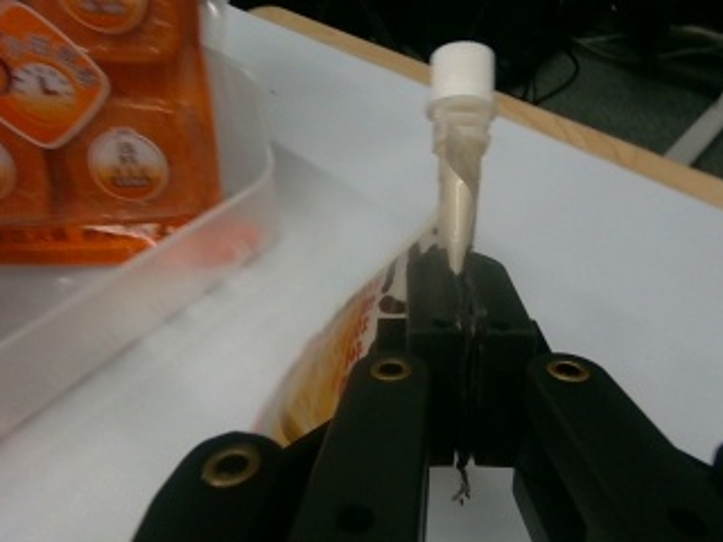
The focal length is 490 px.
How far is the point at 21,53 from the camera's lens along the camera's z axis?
22.9cm

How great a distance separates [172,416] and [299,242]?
113mm

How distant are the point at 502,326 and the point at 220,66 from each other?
8.77 inches

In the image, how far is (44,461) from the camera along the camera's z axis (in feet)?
0.712

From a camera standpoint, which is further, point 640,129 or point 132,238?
point 640,129

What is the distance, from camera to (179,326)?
257 mm

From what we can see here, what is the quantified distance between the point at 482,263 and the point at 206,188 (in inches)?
7.78

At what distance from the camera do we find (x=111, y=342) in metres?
0.236

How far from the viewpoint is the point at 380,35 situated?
1435mm

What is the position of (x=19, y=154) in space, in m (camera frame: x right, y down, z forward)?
(-0.162, -0.056, 0.247)

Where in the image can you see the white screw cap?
(462,68)

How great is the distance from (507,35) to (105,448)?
148.8 cm

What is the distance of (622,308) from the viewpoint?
237mm

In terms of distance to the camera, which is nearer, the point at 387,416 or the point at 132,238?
the point at 387,416

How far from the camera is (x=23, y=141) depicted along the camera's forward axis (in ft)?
0.802

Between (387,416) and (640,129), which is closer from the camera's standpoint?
(387,416)

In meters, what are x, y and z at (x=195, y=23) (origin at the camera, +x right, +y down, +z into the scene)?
(-0.079, -0.118, 0.240)

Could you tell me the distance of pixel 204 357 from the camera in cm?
24.3
